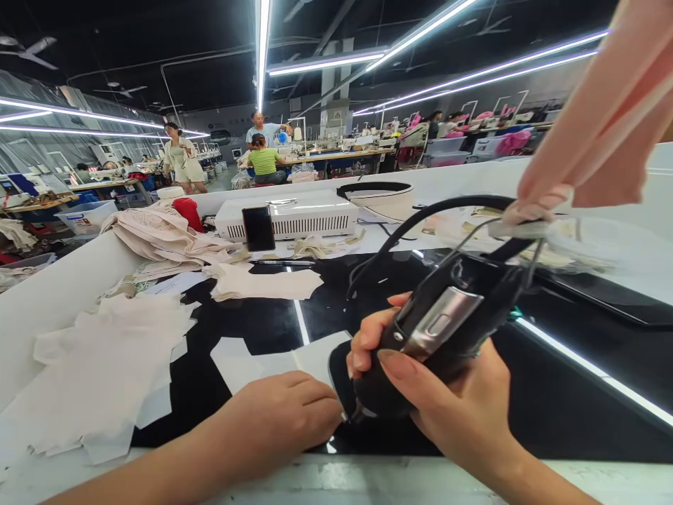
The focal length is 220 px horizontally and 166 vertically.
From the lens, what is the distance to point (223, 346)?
28.3cm

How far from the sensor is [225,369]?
25.2 cm

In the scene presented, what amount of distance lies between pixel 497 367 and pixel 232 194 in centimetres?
79.3

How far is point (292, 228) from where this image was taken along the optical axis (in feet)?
2.037

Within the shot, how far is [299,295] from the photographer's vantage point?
16.00 inches

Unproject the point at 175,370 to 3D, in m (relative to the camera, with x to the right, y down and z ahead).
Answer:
(-0.206, 0.214, 0.236)

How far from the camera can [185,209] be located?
0.545 metres

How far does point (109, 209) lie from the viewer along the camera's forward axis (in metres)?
1.456

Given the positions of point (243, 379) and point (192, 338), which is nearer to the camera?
point (243, 379)

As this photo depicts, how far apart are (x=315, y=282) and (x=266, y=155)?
8.988ft

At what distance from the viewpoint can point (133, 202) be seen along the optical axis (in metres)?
2.588

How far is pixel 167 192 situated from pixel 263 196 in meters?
0.327

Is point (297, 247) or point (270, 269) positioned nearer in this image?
point (270, 269)

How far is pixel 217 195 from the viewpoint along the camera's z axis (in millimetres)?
699

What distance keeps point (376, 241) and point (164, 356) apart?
1.873ft

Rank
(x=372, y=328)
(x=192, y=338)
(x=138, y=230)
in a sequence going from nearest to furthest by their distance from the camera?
(x=372, y=328) < (x=192, y=338) < (x=138, y=230)

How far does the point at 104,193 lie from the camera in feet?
7.597

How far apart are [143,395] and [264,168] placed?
289.7 cm

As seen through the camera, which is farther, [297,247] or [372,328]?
[297,247]

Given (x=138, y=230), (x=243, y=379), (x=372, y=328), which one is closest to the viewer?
(x=372, y=328)

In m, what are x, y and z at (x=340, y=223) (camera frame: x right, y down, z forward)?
(0.008, -0.109, 0.661)

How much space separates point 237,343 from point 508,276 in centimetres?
31.1

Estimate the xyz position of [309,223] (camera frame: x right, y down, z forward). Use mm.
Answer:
(-74, -108, 629)
